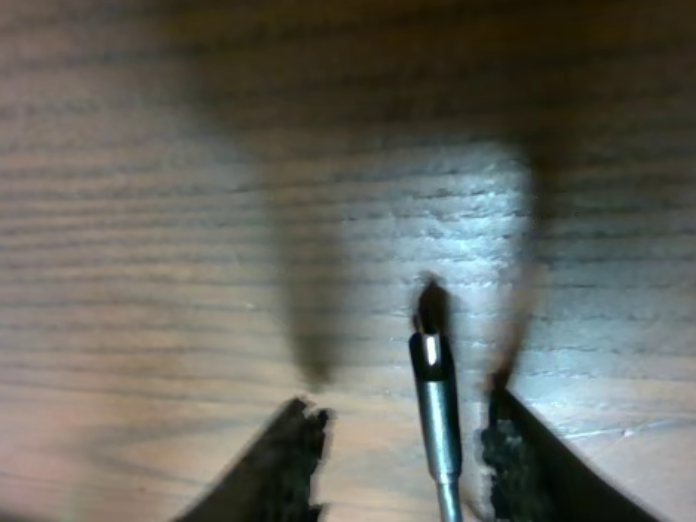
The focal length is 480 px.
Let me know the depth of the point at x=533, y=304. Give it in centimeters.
6.8 centimeters.
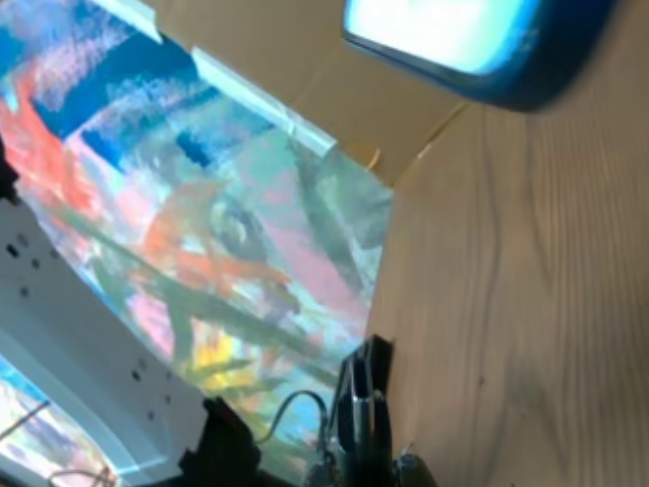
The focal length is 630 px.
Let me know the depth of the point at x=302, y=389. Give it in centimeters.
129.9 centimeters.
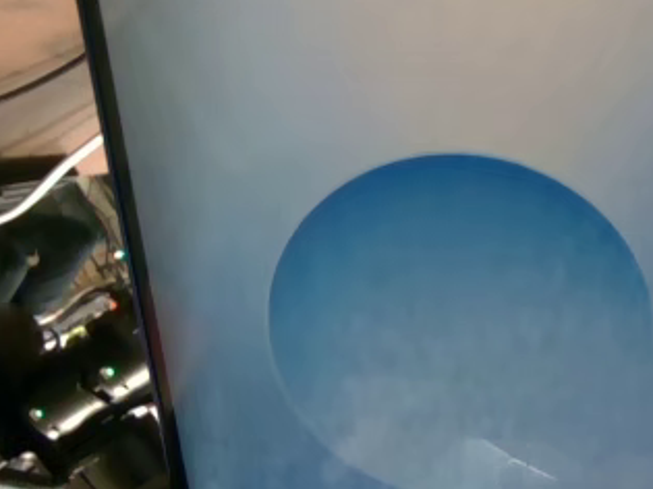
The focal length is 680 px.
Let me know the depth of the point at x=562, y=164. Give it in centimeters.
6.7 centimeters.
